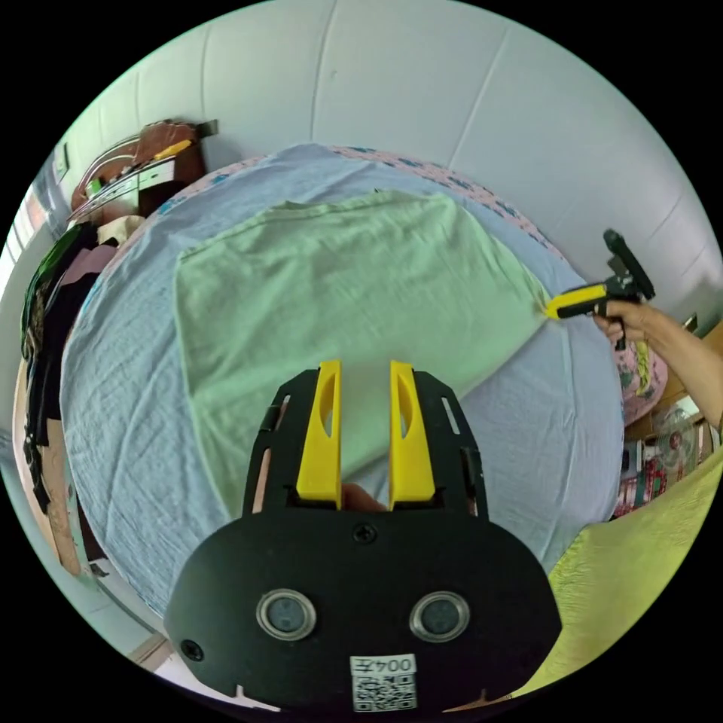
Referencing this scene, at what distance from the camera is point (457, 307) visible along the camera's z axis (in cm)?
24.0

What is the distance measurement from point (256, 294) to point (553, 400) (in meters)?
0.40

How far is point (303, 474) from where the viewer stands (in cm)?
6.4

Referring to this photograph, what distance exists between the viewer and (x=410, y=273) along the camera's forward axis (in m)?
0.25

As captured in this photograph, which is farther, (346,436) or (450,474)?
(346,436)

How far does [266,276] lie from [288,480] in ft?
0.70

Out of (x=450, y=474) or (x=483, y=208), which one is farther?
(x=483, y=208)

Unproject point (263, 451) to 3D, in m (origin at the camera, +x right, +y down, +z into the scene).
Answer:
(-0.037, 0.031, 0.071)

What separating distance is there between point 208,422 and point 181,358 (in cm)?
7.1

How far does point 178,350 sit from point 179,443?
0.10 meters

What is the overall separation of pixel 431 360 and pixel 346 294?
11.2cm

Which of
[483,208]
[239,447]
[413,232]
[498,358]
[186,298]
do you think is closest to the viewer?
[239,447]

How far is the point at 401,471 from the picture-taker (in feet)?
0.22

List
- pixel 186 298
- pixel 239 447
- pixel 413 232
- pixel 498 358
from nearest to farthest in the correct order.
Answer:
1. pixel 239 447
2. pixel 186 298
3. pixel 498 358
4. pixel 413 232

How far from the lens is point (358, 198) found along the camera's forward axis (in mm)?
294

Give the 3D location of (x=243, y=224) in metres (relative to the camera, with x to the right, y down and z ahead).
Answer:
(-0.163, -0.195, 0.224)

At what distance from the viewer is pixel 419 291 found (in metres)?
0.24

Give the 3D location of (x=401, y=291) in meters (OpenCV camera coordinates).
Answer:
(0.044, -0.087, 0.233)

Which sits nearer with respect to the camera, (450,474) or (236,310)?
(450,474)

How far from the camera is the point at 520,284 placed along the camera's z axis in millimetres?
278

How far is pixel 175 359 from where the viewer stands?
0.17m

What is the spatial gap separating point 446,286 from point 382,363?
145 mm

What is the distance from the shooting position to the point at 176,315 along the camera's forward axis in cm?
16.7
